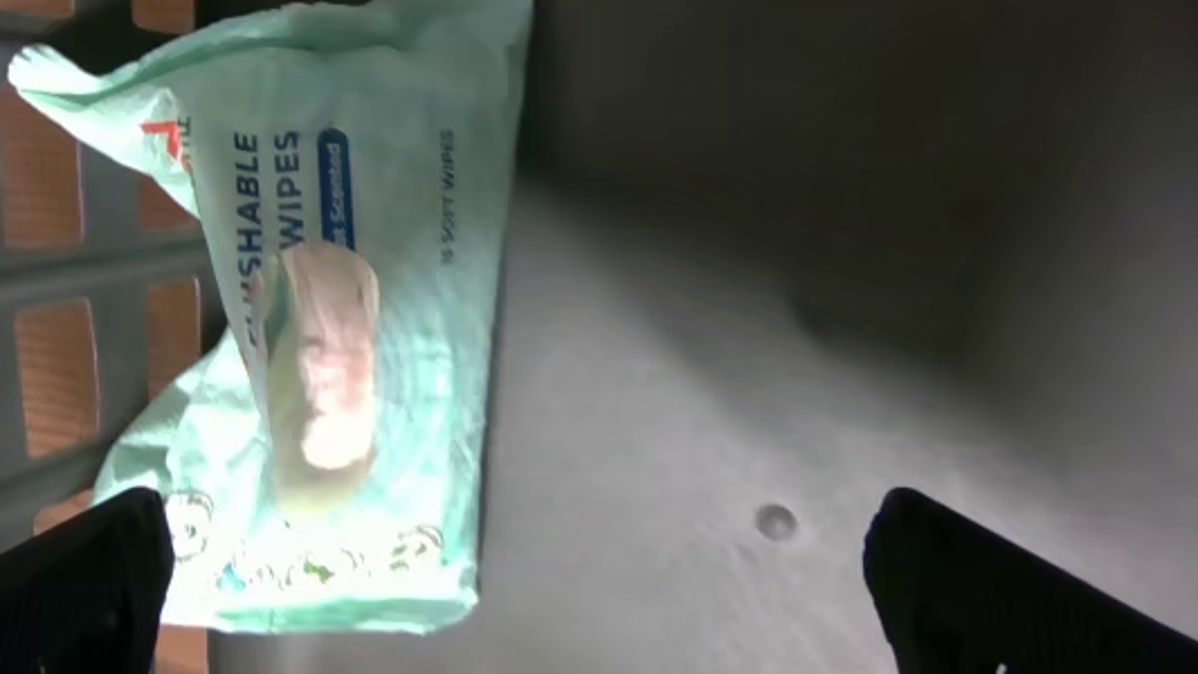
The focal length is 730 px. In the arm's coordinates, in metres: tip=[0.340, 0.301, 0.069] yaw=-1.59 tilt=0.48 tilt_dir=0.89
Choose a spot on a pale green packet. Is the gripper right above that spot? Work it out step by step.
Pale green packet: pixel (315, 120)
Spot straight below the gripper: (602, 410)
Offset right in the image ≈ -0.037 m
Offset up in the image ≈ 0.053 m
Image right, in the arm's axes = (cos(yaw), sin(yaw)) = (cos(-1.59), sin(-1.59)) = (-0.019, -1.000)
Image up, in the arm's axes = (-sin(yaw), cos(yaw)) = (1.000, -0.019)
Move = offset right × image right + offset up × image up = -0.037 × (-0.019, -1.000) + 0.053 × (1.000, -0.019) = (0.054, 0.036) m
Goal = tip + move = (0.340, 0.301) + (0.054, 0.036) = (0.394, 0.337) m
Distance to move = √(0.054² + 0.036²) = 0.065 m
Lined up (within 0.02 m)? 0.065 ≥ 0.02, so no
